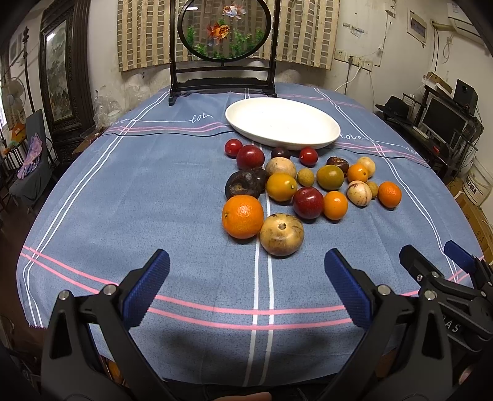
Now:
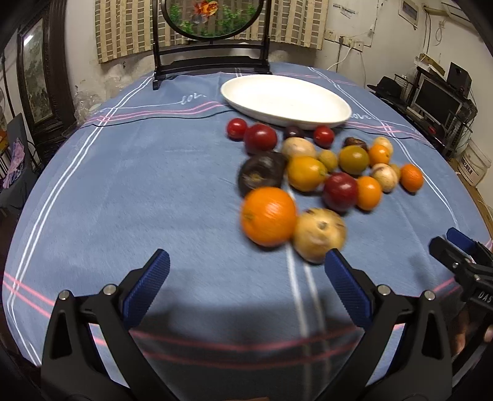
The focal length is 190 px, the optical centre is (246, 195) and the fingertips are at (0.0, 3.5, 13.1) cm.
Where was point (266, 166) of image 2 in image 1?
[245, 179]
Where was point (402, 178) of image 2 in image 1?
[379, 194]
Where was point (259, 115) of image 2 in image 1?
[253, 136]
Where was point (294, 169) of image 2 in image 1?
[270, 183]
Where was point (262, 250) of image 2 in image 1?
[236, 242]
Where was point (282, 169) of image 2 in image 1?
[263, 183]
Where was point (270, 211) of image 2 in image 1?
[240, 212]
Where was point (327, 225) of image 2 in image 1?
[286, 226]
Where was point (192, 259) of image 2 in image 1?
[184, 244]
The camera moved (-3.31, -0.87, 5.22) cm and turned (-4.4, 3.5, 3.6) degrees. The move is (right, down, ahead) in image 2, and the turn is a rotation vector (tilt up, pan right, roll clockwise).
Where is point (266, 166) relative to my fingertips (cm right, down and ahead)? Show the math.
Same point in image 1: (245, 179)
Lens distortion: small
With the camera's turn undone = (245, 179) rotated by (4.4, -3.5, -3.6) degrees = (232, 165)
Disparity in x = 232 − 266 = -34 px
Pixels from centre = 232 − 246 = -14 px
Depth = (focal length × move right − pixels from centre × move ahead) / disparity = (190 × (-3.31) − (-14) × 5.22) / (-34) = (-628.9 − (-73.08)) / (-34) = -555.82 / (-34) = 16.3 cm
Right of the camera = (x − centre x) × depth / focal length = (266 − 246) × 16.3 / 190 = 1.7 cm
Down from the camera = (y − centre y) × depth / focal length = (166 − 195) × 16.3 / 190 = -2.5 cm
From the fingertips = (right, down, depth) − fingertips = (1.7, -2.5, 16.3) − (0.0, 3.5, 13.1) = (1.7, -6.0, 3.2) cm
Between the fingers? no
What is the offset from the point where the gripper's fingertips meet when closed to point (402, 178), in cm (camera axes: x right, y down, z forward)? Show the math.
Same point in image 1: (379, 194)
Lens distortion: too large to triangulate
Depth ≈ 20.8 cm
Right of the camera ≈ 22.9 cm
Down from the camera ≈ -2.5 cm
From the fingertips = (right, down, depth) − fingertips = (22.9, -2.5, 20.8) − (0.0, 3.5, 13.1) = (22.9, -6.0, 7.7) cm
Between the fingers? no
